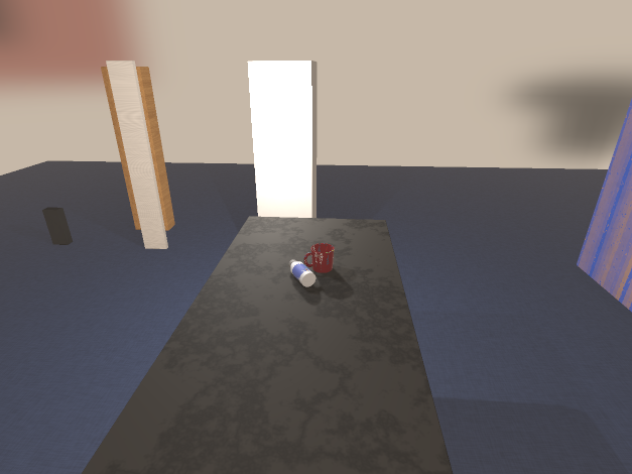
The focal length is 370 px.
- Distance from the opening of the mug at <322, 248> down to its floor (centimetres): 6.8
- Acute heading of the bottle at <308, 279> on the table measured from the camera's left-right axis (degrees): 62
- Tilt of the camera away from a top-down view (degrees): 66
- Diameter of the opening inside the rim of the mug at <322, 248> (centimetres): 7.0
